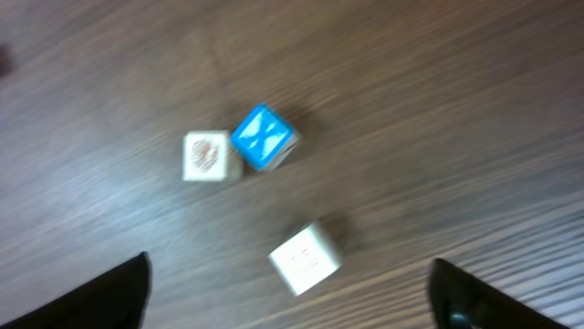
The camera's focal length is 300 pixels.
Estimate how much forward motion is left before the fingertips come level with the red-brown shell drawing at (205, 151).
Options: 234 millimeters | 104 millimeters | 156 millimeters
104 millimeters
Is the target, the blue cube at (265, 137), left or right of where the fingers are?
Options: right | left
left
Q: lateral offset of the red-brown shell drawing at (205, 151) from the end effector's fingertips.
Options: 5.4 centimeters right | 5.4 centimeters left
5.4 centimeters left
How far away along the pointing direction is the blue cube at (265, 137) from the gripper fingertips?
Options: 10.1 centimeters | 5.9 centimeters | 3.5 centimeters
10.1 centimeters
